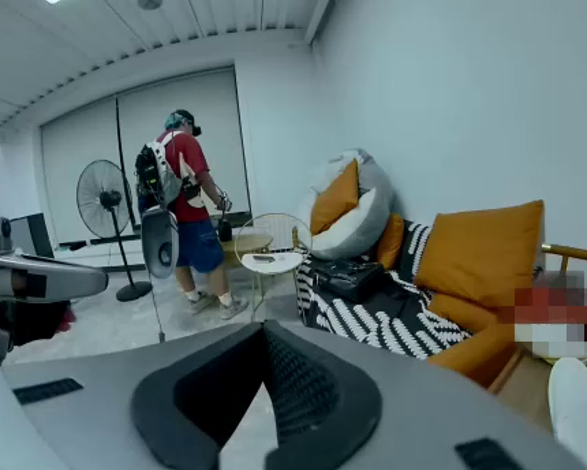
1. In terms of depth, which comes first from the camera: the point at (169, 183) or the point at (193, 51)? Tell me briefly.
Pretty sure it's the point at (169, 183).
2. Depth reading at the point at (100, 74)? (Unit: m) Tell me briefly.
It's about 1.60 metres away.
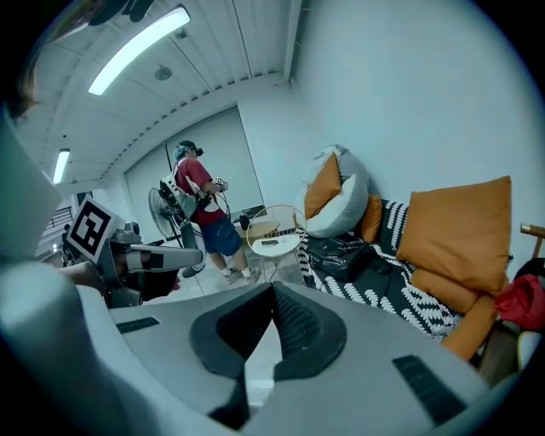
3. In terms of depth, which comes first from the camera: the point at (196, 138) or the point at (161, 250)? Tell me briefly.
Pretty sure it's the point at (161, 250).
4. Depth reading at the point at (324, 277)? (Unit: m) Tell me briefly.
It's about 0.68 metres away.
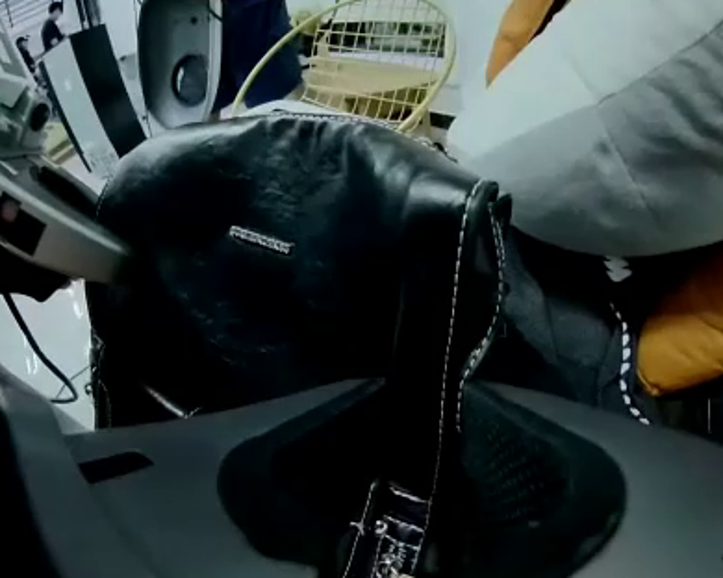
5. In terms of depth, which comes first from the camera: the point at (310, 89) or the point at (330, 230)? Tell me briefly.
Pretty sure it's the point at (330, 230).
6. Depth reading at the point at (584, 141)? (Unit: m) Tell me briefly.
It's about 0.14 metres away.
